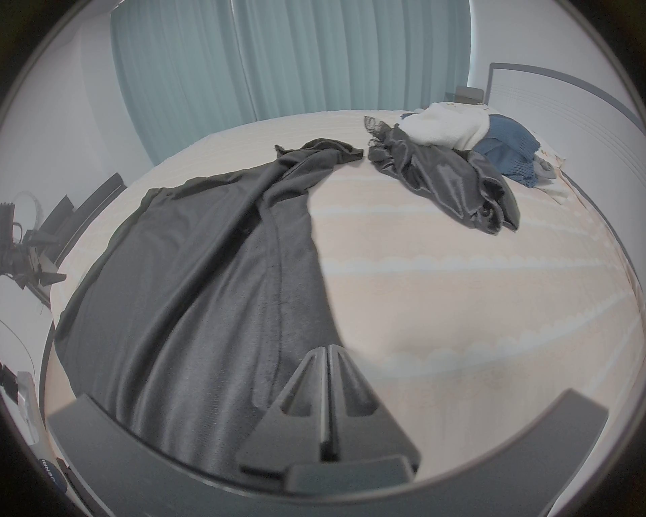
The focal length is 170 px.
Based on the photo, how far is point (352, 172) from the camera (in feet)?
0.788

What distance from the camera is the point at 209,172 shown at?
338 millimetres

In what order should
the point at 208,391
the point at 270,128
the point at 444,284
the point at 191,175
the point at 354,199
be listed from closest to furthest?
the point at 208,391 → the point at 444,284 → the point at 354,199 → the point at 191,175 → the point at 270,128

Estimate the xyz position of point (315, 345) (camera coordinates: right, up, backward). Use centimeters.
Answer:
(-0.4, -4.9, -9.3)

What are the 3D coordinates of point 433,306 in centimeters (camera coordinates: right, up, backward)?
(7.9, -3.4, -10.9)

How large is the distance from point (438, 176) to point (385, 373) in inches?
8.12

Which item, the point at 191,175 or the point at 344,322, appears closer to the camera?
the point at 344,322

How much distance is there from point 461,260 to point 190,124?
2.230 metres

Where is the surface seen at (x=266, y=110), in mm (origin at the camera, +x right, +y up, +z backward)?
(-461, 1216, -1133)

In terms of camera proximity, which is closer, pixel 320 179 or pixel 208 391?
pixel 208 391

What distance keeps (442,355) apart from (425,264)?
7.2cm

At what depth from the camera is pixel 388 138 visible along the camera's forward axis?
220 mm

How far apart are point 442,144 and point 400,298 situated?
0.253 m

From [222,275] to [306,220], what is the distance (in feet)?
0.306

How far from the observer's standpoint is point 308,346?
9.2cm

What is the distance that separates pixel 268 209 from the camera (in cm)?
18.4

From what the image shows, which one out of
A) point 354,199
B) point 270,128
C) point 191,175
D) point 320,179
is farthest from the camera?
point 270,128

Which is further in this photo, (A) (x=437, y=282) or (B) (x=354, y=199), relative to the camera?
(B) (x=354, y=199)

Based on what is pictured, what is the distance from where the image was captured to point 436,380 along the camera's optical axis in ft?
0.257

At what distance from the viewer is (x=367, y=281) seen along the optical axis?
0.127 meters

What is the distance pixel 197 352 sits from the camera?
95 millimetres

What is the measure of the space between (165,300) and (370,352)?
0.541ft

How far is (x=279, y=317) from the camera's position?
106 millimetres
